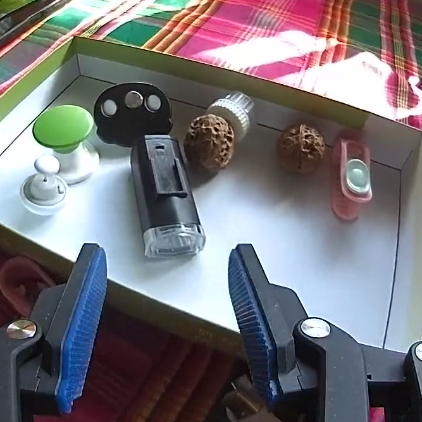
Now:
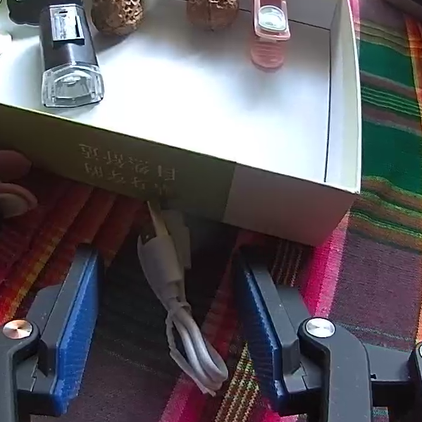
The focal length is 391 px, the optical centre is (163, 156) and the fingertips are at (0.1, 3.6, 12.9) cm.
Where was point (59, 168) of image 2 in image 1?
[160, 325]
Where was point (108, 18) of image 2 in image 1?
[204, 161]
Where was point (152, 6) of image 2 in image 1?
[242, 138]
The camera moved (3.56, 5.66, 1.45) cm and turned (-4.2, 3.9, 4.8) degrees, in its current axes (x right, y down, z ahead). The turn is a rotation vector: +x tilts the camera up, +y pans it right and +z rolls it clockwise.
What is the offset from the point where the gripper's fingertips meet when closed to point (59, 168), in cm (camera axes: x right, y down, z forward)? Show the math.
In image 1: (160, 325)
Lens distortion: too large to triangulate
Estimated depth: about 14.4 cm
Right of the camera: about -4.0 cm
Down from the camera: about 0.4 cm
Offset = (right, down, depth) - fingertips = (-4.0, 0.4, 14.4) - (0.1, 3.6, 12.9) = (-4.1, -3.2, 1.5) cm
Would closing now pinch that exact spot? no
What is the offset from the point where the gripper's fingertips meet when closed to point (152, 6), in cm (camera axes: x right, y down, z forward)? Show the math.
In image 1: (242, 138)
Lens distortion: too large to triangulate
Estimated depth: about 21.6 cm
Right of the camera: about -0.6 cm
Down from the camera: about -8.8 cm
Offset = (right, down, depth) - fingertips = (-0.6, -8.8, 21.6) - (0.1, 3.6, 12.9) = (-0.7, -12.4, 8.7) cm
Would closing now pinch that exact spot? no
